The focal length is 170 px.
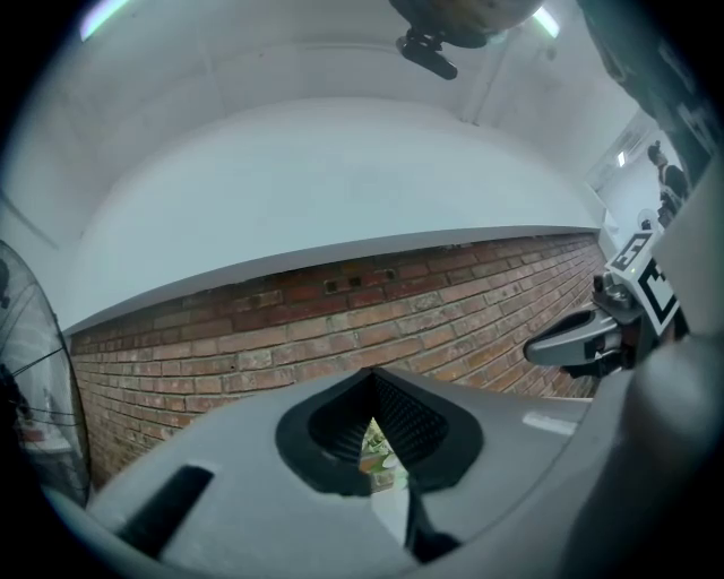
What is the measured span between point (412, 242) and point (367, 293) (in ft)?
0.689

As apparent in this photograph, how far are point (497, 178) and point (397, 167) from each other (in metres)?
0.592

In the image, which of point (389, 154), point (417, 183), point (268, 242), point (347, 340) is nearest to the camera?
point (268, 242)

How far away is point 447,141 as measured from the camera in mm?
778

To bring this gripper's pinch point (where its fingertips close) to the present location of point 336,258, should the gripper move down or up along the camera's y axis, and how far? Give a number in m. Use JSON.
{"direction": "up", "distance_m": 0.138}

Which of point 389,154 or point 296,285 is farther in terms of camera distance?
point 389,154

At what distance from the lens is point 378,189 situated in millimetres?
513

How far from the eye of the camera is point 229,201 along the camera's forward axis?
1.481 feet

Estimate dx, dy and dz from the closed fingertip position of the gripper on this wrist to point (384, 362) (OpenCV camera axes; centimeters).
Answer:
(3.8, 15.8, 34.4)

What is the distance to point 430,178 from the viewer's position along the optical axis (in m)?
0.576

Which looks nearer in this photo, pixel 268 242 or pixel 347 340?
pixel 268 242

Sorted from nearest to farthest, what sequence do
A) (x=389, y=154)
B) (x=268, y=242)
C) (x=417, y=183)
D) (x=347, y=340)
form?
(x=268, y=242)
(x=347, y=340)
(x=417, y=183)
(x=389, y=154)

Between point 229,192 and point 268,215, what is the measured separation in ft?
0.820

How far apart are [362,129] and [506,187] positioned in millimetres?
815

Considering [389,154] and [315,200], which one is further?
[389,154]

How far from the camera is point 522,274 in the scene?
634 millimetres

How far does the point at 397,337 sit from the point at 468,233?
1.401 feet

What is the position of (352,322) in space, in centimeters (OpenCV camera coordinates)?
(-4.5, 10.4, 48.8)

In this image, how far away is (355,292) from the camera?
52.4cm

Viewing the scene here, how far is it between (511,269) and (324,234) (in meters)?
0.795

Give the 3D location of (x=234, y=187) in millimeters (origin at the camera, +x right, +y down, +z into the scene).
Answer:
(-491, -371, 481)

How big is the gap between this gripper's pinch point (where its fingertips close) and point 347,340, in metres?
0.376

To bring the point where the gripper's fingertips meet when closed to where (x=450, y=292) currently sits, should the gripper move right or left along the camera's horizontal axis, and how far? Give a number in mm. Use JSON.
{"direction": "right", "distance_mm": 281}

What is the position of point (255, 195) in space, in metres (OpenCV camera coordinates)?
(-0.376, -0.309, 0.468)

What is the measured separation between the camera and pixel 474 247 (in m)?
0.648

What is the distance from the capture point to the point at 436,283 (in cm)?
56.5

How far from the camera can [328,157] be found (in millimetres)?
573
